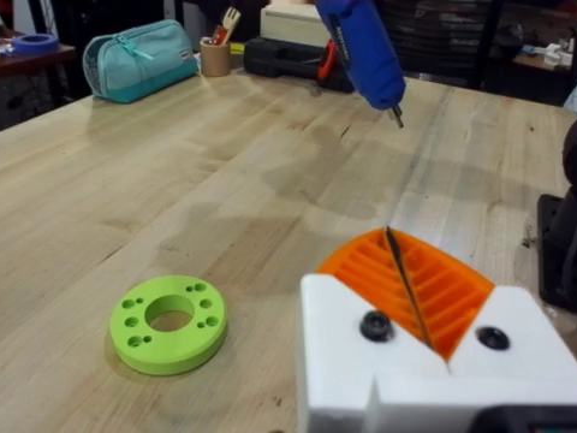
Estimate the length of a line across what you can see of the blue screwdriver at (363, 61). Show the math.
Actual size ~ 4.3 cm
Edge pixels: (346, 69), (392, 48)
Size in the image = sqrt((392 - 346)**2 + (69 - 48)**2) = 51 px
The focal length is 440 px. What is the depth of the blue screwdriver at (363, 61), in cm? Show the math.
Depth = focal length * actual size / size in the image = 440 * 4.3 / 51 = 37.1 cm
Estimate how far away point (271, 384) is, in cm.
31.8
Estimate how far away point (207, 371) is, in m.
0.323
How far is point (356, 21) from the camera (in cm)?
37.6
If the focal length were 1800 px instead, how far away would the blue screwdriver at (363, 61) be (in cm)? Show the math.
Depth = focal length * actual size / size in the image = 1800 * 4.3 / 51 = 151.8 cm
